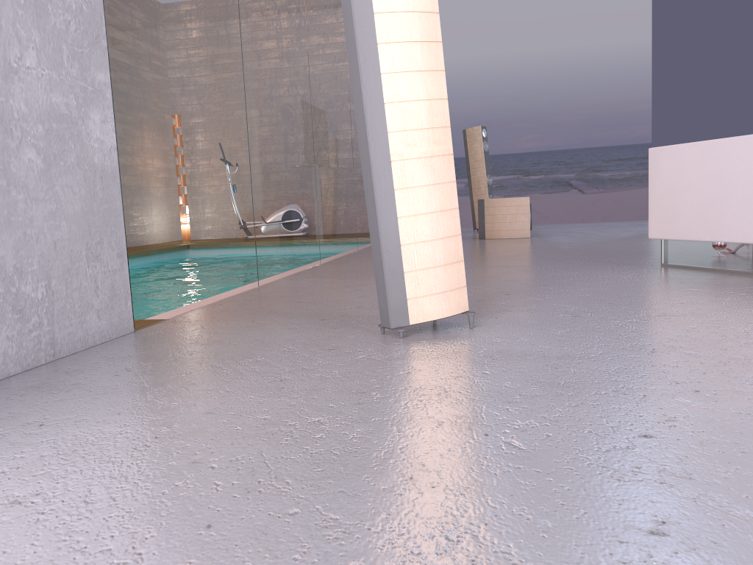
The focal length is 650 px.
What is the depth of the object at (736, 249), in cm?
456.8
